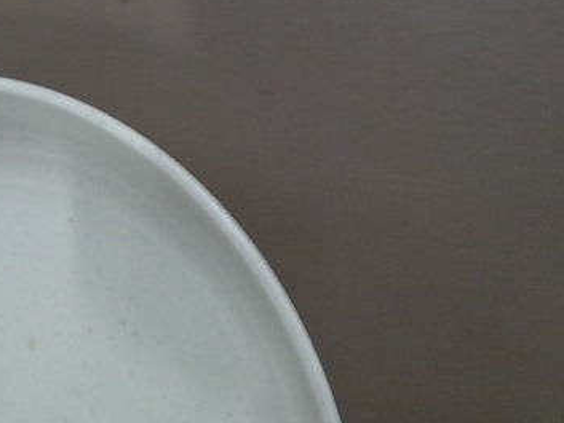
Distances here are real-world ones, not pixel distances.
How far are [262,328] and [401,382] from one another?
39 mm

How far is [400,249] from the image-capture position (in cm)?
18.9

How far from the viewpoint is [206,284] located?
0.186m

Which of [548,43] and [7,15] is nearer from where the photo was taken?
[548,43]

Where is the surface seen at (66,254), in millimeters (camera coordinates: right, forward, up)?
(-56, 194, -11)

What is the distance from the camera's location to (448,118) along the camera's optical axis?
0.181 m

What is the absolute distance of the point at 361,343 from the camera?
0.633 ft

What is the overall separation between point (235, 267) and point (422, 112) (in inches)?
2.37

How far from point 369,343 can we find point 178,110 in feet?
0.256

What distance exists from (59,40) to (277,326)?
94 millimetres

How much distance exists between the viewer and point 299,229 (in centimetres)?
19.2

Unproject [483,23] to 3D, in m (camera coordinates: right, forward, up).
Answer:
(0.049, 0.174, 0.045)

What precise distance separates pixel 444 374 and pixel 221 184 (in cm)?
7.4

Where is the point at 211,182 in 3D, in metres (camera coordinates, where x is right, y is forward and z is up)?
(-0.018, 0.192, 0.008)

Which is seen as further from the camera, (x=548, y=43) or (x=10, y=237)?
(x=10, y=237)

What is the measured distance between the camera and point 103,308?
0.194m

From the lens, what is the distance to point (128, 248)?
190 mm

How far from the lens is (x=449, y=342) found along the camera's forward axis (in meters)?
0.188

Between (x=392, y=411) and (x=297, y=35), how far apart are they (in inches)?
3.86

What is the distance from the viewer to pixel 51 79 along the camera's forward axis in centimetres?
19.5
